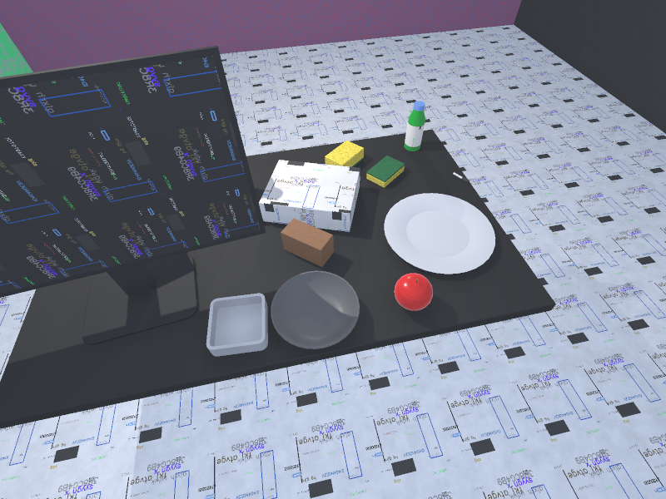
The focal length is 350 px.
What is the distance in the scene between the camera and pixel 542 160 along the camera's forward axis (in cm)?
248.6

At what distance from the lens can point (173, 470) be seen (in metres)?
1.348

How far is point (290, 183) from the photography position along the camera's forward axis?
0.869 metres

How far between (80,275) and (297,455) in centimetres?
109.9

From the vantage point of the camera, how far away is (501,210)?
7.165ft

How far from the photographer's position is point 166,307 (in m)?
0.715

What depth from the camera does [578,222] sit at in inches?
82.95

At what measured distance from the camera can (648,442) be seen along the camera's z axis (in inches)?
53.90

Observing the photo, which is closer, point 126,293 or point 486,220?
point 126,293

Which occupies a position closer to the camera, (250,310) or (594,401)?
(250,310)

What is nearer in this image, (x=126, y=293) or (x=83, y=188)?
(x=83, y=188)

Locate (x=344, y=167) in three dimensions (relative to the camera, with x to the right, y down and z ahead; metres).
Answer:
(0.029, -0.211, 0.903)

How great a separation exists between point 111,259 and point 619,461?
1.825 m

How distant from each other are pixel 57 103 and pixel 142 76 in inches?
4.23

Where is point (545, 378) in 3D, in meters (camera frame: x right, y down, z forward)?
(0.930, 0.566, 1.531)

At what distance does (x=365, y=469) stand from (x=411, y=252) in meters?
0.996

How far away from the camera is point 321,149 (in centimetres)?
106.1
